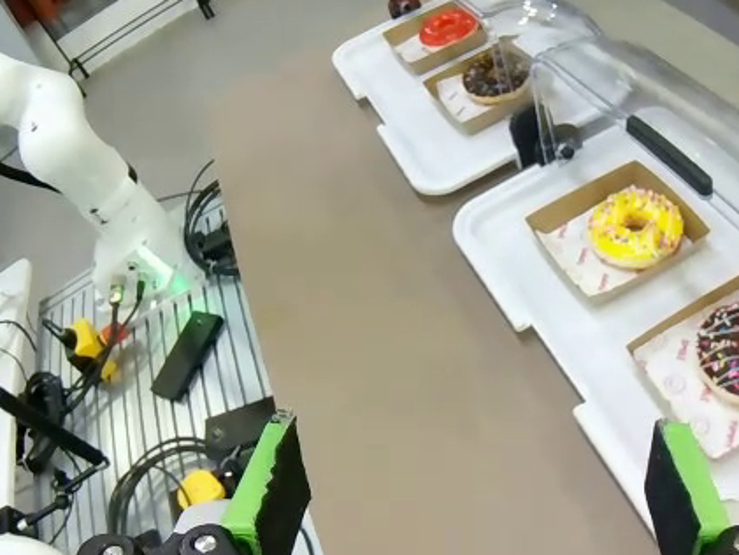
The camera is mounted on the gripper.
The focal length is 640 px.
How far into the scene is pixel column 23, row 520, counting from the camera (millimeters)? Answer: 818 mm from the camera.
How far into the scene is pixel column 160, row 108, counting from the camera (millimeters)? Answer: 3258 mm from the camera.
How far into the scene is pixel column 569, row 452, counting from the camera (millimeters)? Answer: 509 mm from the camera.
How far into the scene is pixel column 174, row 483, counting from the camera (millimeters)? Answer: 823 mm from the camera.
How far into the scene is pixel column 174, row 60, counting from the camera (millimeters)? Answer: 3612 mm from the camera.
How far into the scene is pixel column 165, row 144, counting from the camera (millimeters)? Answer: 2957 mm from the camera.
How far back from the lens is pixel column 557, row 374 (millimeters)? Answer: I'd say 558 mm.
